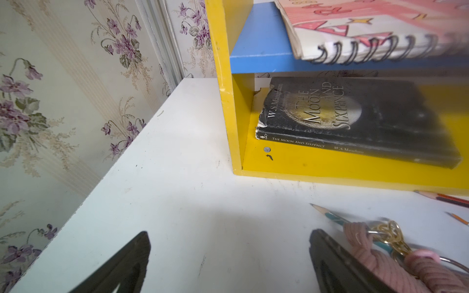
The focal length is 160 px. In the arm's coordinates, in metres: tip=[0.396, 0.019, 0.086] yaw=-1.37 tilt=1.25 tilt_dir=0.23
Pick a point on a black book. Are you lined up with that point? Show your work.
Black book: at (355, 121)
Going straight down, the gripper lands at: (240, 268)
Gap right in the picture ≈ 0.163 m
Gap up in the picture ≈ 0.143 m
Picture right, in the arm's axes = (cos(yaw), sin(yaw)) = (cos(-1.37), sin(-1.37)) = (0.199, -0.980)
Picture up, in the arm's axes = (-sin(yaw), cos(yaw)) = (0.980, 0.199)
Move = gap right × picture right + gap up × picture up = 0.163 × (0.199, -0.980) + 0.143 × (0.980, 0.199) = (0.173, -0.131) m
Target = tip + move = (0.396, 0.019) + (0.173, -0.131) = (0.569, -0.112) m
Distance to move = √(0.173² + (-0.131)²) = 0.217 m
Lined up (within 0.02 m)? 0.217 ≥ 0.02, so no
